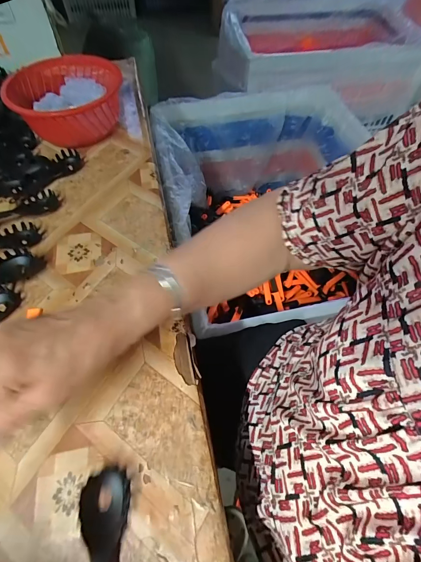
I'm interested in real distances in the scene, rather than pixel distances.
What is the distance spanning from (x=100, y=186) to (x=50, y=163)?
0.090 m

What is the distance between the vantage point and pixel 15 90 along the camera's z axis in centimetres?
49.6

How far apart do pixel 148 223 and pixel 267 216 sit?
17.6cm

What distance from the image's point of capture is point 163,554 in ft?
0.783

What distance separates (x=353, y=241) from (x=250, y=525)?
0.316 meters

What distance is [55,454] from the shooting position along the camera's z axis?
0.902 ft

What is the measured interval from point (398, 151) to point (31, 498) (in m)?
0.398

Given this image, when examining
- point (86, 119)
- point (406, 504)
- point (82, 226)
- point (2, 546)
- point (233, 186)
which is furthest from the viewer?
point (233, 186)

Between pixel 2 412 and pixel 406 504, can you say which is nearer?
pixel 406 504

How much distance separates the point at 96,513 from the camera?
0.240 metres

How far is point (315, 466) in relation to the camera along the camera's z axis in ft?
0.827

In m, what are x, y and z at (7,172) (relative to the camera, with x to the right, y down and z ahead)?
(-0.313, -0.167, 0.464)

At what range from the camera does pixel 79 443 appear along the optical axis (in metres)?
0.279

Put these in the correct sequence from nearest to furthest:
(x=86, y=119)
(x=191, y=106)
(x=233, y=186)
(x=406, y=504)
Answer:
(x=406, y=504), (x=86, y=119), (x=191, y=106), (x=233, y=186)

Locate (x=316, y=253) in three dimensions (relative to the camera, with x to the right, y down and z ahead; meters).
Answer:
(0.109, -0.029, 0.314)

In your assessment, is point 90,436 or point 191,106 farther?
point 191,106

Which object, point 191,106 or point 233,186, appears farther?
point 233,186

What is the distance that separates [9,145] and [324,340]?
0.568m

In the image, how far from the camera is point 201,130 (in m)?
1.118

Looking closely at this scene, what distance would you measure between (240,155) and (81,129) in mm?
845

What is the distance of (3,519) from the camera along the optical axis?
252mm

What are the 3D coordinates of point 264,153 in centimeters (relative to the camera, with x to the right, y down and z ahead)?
(21.3, -51.1, 120.8)

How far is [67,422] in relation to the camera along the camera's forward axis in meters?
0.289
